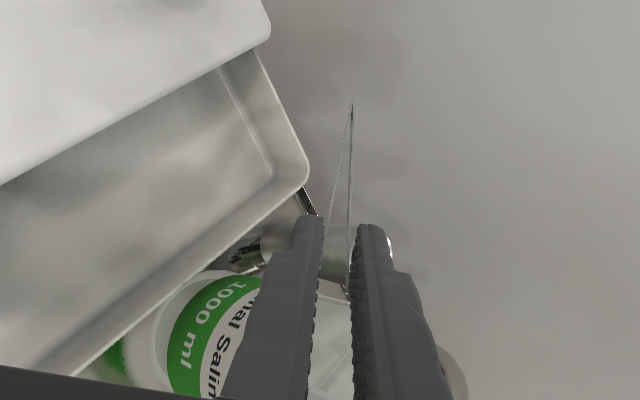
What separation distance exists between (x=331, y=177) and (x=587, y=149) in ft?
0.873

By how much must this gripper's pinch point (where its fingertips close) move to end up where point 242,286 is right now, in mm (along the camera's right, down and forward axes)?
(-54, 32, 85)

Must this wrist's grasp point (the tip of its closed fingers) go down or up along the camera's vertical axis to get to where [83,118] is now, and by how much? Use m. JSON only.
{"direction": "up", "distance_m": 0.056}

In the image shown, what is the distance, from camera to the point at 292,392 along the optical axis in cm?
9.6

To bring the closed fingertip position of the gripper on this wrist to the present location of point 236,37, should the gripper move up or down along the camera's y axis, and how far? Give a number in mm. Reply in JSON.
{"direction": "up", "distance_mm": 109}

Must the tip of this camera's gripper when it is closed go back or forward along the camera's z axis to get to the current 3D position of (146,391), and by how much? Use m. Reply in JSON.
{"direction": "back", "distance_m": 0.133}

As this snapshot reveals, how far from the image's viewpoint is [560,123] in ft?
1.091

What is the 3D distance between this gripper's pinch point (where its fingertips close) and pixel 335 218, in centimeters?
37.0

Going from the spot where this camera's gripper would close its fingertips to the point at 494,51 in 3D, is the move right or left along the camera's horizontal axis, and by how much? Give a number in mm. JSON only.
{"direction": "right", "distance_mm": 112}

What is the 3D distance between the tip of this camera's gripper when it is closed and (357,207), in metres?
0.332

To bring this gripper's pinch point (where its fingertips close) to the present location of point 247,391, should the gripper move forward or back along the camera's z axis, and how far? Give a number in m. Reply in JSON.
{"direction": "back", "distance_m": 0.114}

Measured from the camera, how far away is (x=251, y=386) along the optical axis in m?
0.095

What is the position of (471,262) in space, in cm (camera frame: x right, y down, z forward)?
(14.6, 6.0, 46.9)

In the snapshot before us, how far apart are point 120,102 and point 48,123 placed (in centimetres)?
3.3

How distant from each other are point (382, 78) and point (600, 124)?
16.9cm

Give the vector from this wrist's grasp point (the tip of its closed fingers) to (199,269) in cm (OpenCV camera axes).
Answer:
(-8.0, 2.2, 8.7)

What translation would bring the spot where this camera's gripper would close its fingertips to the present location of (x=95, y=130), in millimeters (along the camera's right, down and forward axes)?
(-109, -51, 14)

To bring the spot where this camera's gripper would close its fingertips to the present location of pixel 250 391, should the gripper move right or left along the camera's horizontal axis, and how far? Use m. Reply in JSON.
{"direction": "left", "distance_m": 0.021}

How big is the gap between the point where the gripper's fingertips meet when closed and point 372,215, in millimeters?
324

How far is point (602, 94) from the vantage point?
0.999 ft
